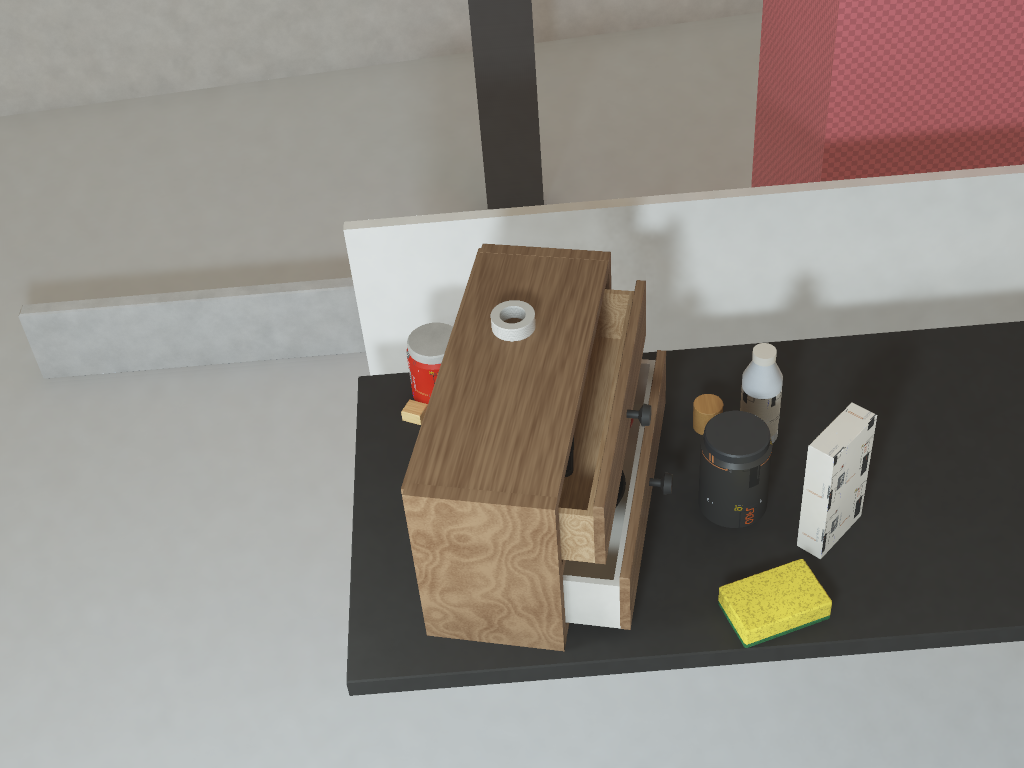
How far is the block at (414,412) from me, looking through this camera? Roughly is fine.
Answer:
Around 194 centimeters.
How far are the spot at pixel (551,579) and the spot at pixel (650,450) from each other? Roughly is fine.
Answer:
Around 24 centimeters.
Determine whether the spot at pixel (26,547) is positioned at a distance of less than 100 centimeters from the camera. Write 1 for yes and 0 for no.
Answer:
0
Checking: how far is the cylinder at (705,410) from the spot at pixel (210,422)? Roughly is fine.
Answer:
Around 170 centimeters.
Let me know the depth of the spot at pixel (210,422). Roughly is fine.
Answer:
Around 328 centimeters.
